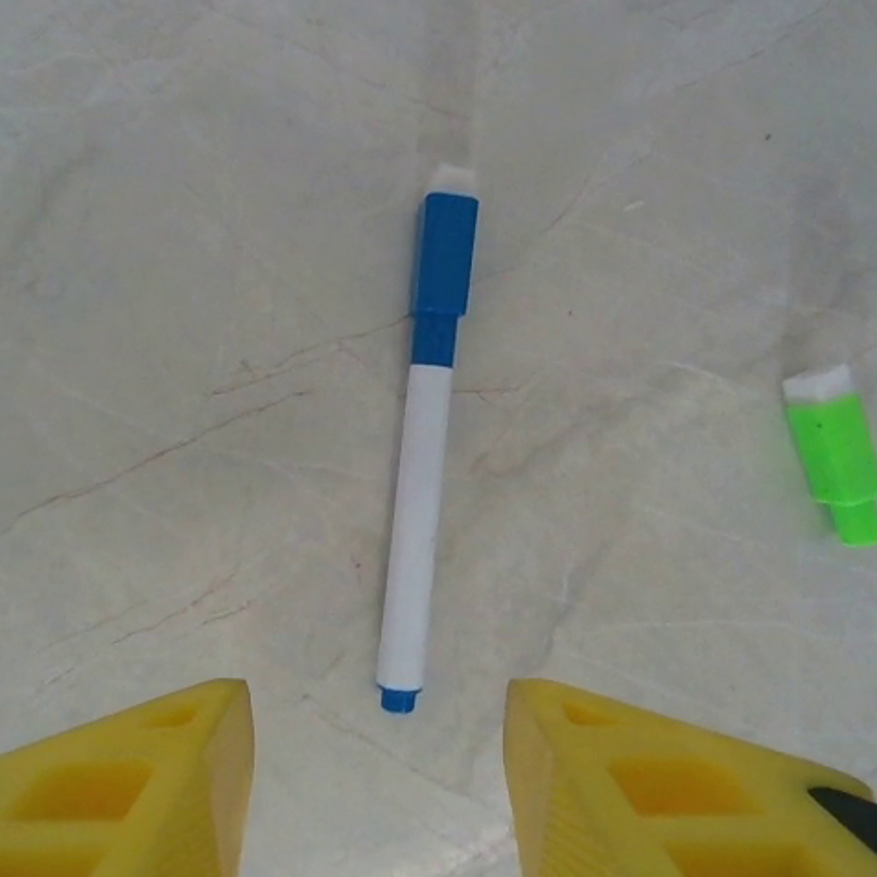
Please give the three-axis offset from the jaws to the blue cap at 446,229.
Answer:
Right by 0.014 metres / up by 0.047 metres / forward by 0.083 metres.
